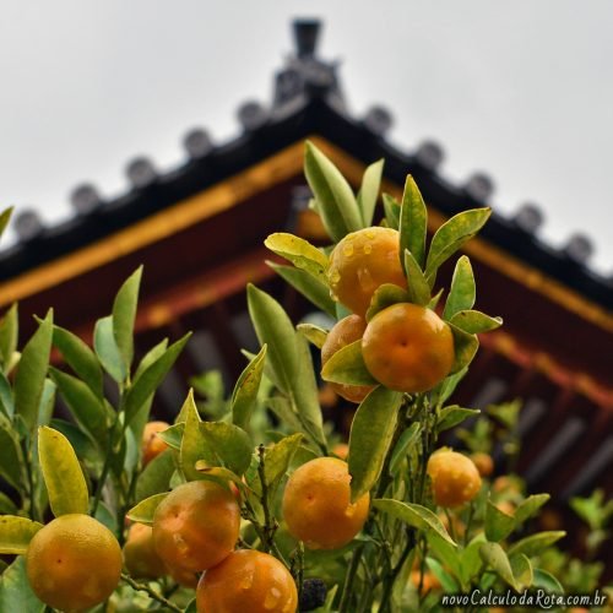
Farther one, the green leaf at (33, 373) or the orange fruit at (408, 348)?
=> The farther one is the green leaf.
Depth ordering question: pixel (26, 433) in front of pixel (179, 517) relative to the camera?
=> Nope.
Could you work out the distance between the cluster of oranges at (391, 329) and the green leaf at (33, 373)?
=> I get 22.9 cm.
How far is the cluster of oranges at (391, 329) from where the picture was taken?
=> The depth is 57.5 cm.
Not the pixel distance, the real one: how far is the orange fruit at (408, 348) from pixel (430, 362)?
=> Roughly 1.5 cm in a straight line.
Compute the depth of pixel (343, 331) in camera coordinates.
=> Roughly 62.5 cm from the viewpoint.
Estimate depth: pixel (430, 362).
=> That's 57.9 cm.
